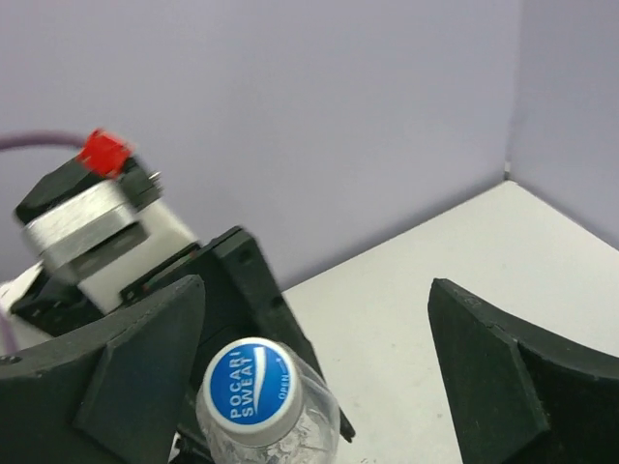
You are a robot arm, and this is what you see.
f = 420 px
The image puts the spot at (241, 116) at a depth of 63.3 cm.
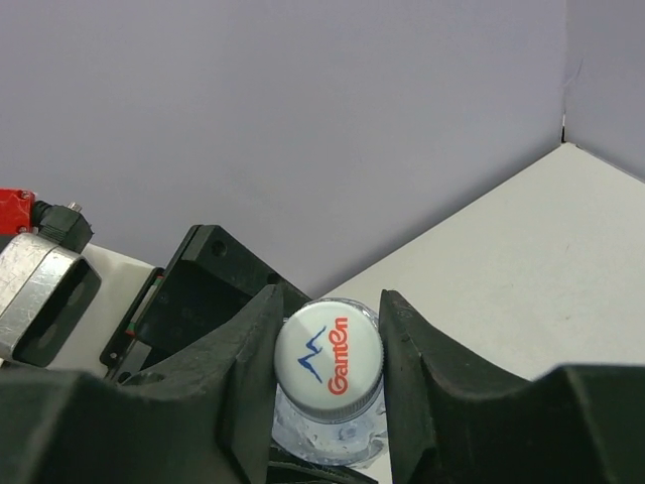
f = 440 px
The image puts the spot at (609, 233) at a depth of 69.5 cm.
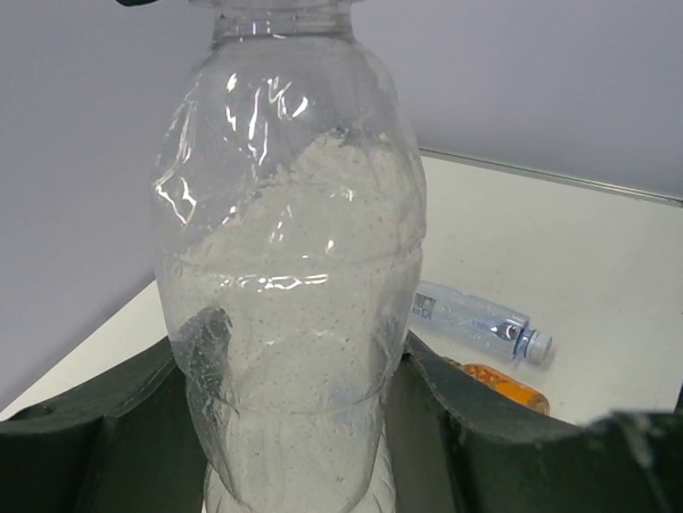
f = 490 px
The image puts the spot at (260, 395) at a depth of 8.5 cm.
